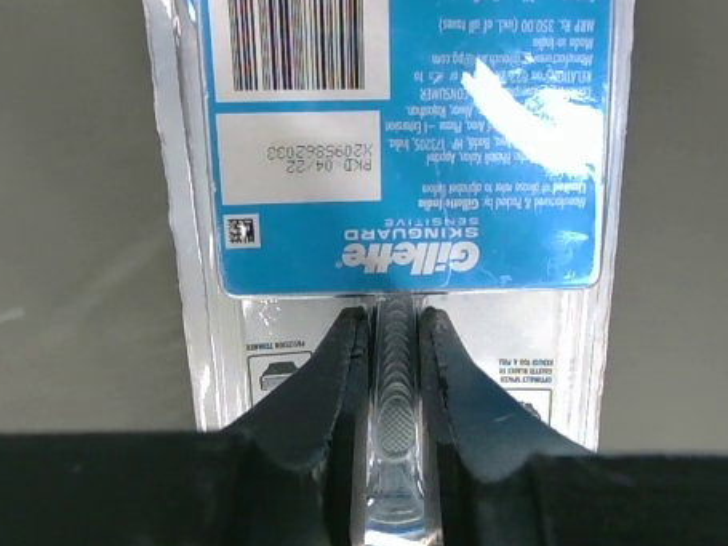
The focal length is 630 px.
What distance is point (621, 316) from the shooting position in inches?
6.52

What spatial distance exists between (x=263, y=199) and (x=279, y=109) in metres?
0.018

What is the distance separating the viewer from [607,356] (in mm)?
170

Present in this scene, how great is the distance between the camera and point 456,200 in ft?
0.405

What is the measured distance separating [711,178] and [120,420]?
169 mm

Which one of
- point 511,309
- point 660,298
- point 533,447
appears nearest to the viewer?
point 533,447

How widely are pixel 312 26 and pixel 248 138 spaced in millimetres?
24

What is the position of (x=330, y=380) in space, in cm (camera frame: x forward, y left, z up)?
(9.9, 0.5, -1.7)

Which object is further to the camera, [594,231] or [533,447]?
[594,231]

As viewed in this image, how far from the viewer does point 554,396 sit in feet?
0.499

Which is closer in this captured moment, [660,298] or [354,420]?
[354,420]

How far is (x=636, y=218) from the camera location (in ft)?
0.508

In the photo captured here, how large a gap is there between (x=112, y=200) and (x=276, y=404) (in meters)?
0.086

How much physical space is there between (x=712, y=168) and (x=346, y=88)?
96mm

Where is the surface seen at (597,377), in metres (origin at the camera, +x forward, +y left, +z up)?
(0.153, -0.058, -0.026)

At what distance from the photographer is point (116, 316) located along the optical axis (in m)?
0.165

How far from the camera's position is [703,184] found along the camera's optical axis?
0.152m

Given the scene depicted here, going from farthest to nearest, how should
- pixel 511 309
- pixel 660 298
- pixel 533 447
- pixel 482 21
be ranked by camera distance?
pixel 660 298 → pixel 511 309 → pixel 482 21 → pixel 533 447

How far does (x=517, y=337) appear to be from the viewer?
14.4 cm

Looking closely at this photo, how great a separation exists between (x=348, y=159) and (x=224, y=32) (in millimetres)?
32

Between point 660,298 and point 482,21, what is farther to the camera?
point 660,298

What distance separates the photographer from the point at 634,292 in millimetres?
163

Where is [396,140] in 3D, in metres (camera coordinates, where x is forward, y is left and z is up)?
(0.120, -0.006, 0.026)
